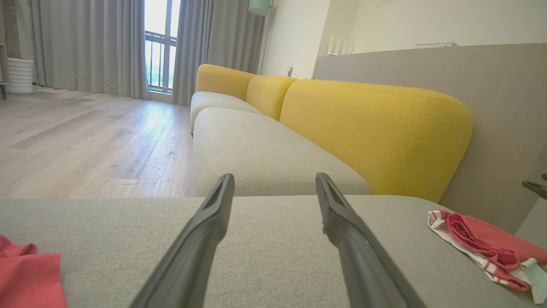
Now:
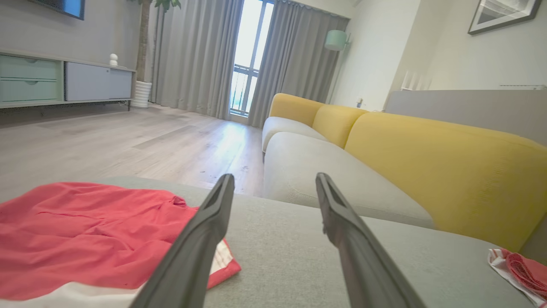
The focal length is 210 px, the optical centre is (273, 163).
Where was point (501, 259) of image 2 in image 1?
[441, 220]
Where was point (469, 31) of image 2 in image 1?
out of view
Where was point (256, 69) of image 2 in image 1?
[174, 37]
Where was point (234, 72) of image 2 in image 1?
[146, 42]
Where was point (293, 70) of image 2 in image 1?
[217, 37]
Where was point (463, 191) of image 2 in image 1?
[392, 151]
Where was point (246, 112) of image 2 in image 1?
[169, 88]
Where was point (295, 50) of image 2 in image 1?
[217, 14]
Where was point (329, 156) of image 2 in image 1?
[261, 130]
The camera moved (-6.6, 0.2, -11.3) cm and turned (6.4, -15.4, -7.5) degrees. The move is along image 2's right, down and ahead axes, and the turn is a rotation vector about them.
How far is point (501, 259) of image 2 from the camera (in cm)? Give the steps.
In image 1: (441, 220)
Lens distortion: too large to triangulate
Depth by eye ~ 38.5 cm
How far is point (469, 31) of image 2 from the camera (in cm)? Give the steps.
In image 1: out of view, so can't triangulate
Depth by eye ~ 138.1 cm
